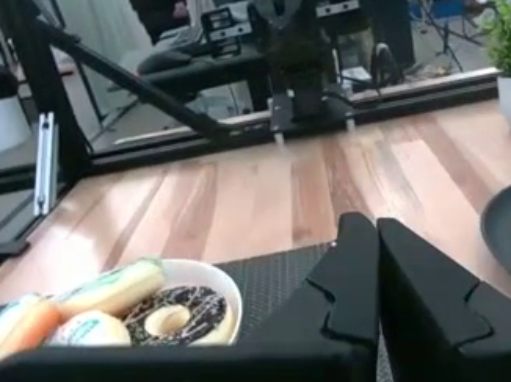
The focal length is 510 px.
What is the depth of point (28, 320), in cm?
31.8
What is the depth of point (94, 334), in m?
0.305
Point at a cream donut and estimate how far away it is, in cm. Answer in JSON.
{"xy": [121, 287], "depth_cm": 35.7}
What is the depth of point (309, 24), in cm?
58.1
